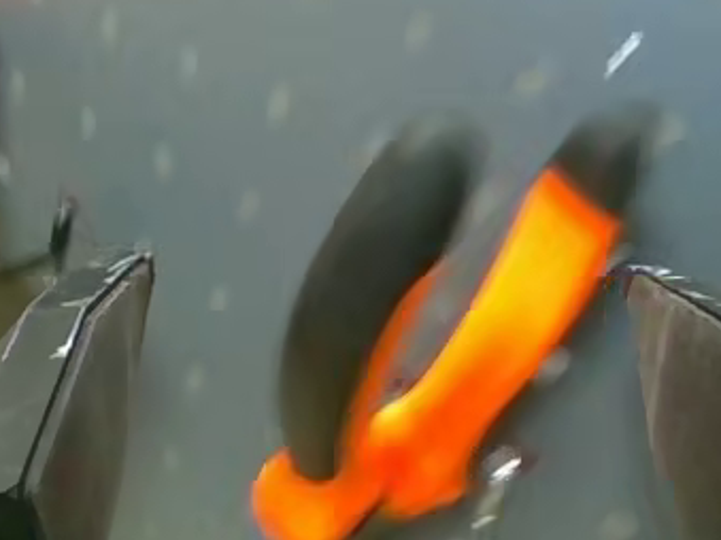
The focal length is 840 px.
Estimate depth: the pliers near (509, 311).
A: 36.9 cm
B: 10.4 cm
C: 15.9 cm
D: 24.2 cm
C: 15.9 cm
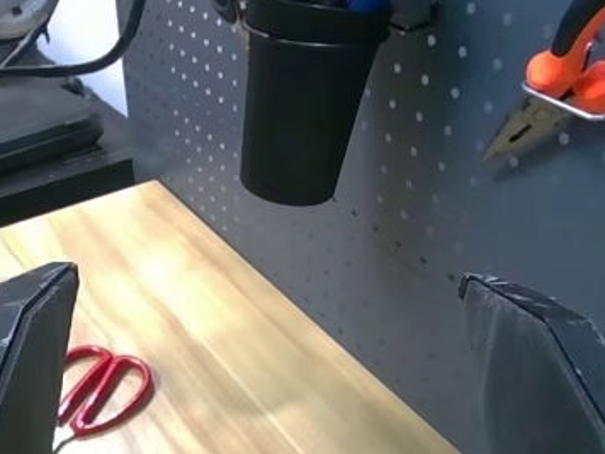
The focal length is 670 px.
Estimate depth: the point at (116, 170).
A: 78.0 cm
B: 110.3 cm
B: 110.3 cm
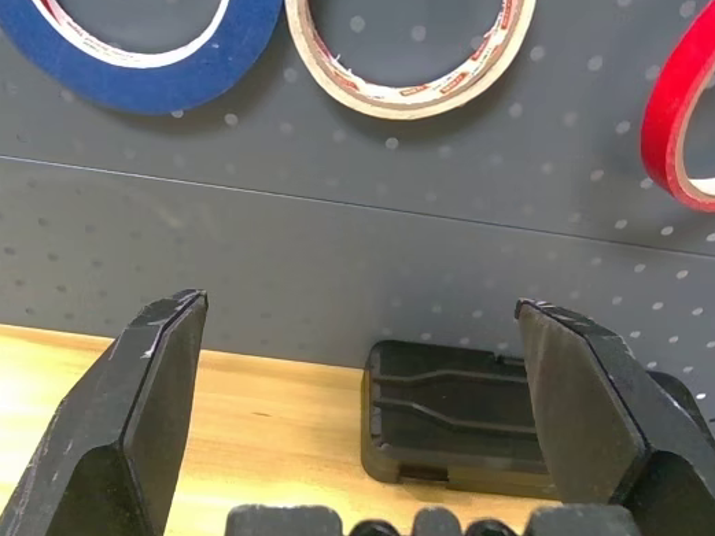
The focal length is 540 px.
Estimate depth: the small black block near (450, 428).
A: 59.3 cm
B: 29.9 cm
B: 29.9 cm
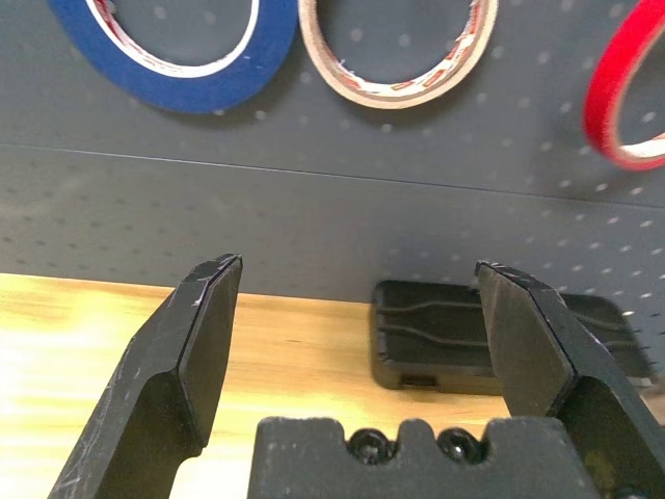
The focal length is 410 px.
Estimate depth: the point at (556, 267).
A: 31.8 cm
B: 14.9 cm
A: 31.8 cm
